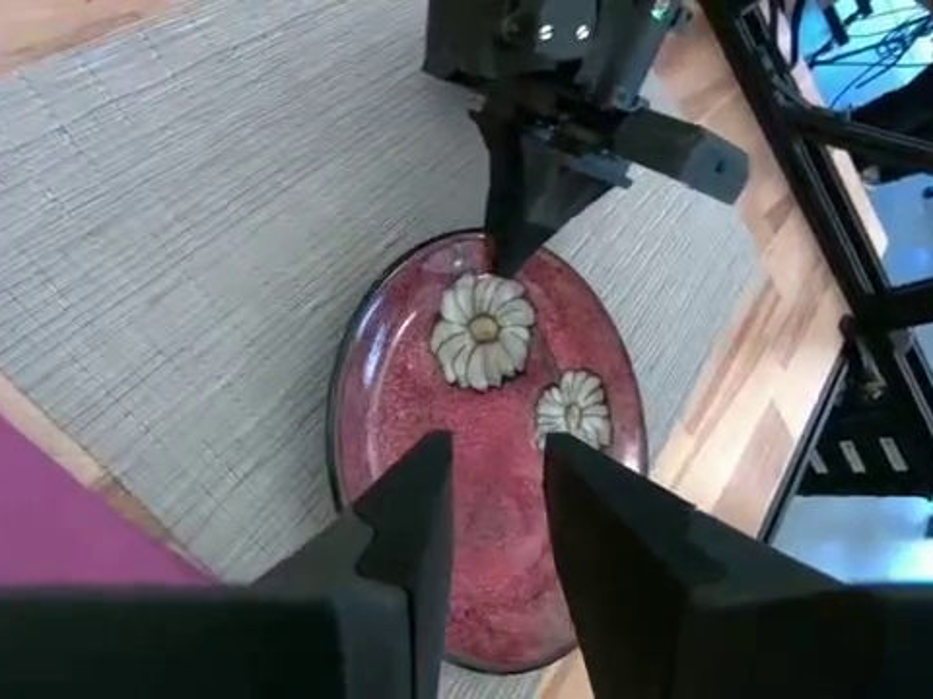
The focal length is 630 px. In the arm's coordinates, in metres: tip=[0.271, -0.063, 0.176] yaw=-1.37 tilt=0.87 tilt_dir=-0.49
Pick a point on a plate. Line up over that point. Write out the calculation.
Plate: at (395, 399)
Going straight down, the gripper lands at: (199, 502)
Error right in the image ≈ 0.085 m
Error up in the image ≈ 0.052 m
Image right, in the arm's axes = (cos(yaw), sin(yaw)) = (cos(-1.37), sin(-1.37)) = (0.199, -0.980)
Image up, in the arm's axes = (-sin(yaw), cos(yaw)) = (0.980, 0.199)
Move = error right · image right + error up · image up = 0.085 · (0.199, -0.980) + 0.052 · (0.980, 0.199) = (0.068, -0.073) m
Goal = tip + move = (0.271, -0.063) + (0.068, -0.073) = (0.339, -0.136) m
Length of the move = √(0.068² + (-0.073)²) = 0.100 m
Lined up already (within 0.02 m)? 0.100 ≥ 0.02, so no
